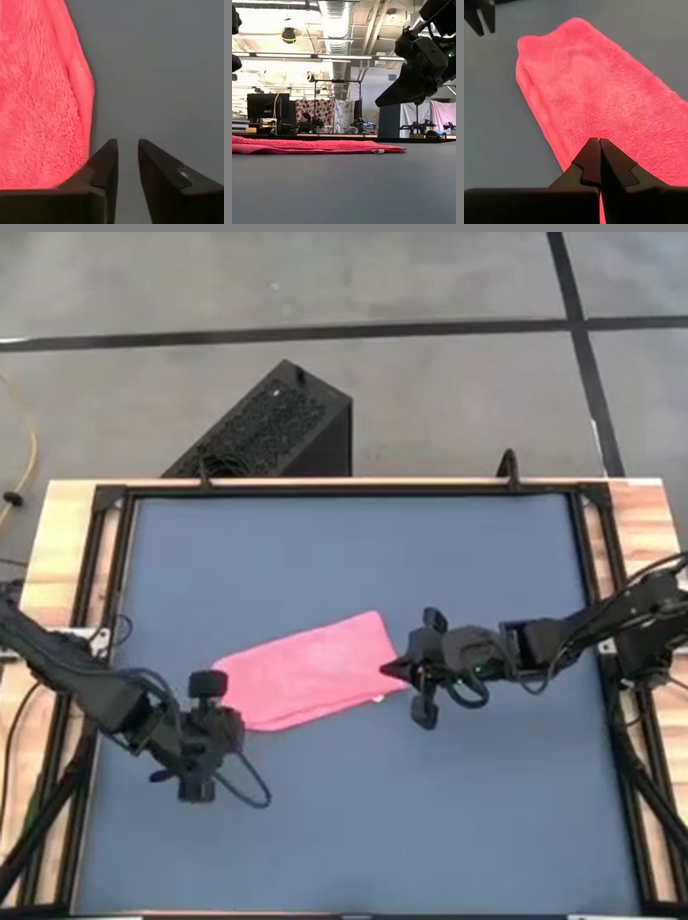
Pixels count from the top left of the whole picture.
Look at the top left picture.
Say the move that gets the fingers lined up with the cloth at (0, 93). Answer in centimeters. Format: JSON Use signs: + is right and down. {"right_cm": -10.3, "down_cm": -1.3}
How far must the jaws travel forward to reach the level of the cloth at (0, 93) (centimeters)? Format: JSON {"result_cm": 7.0}
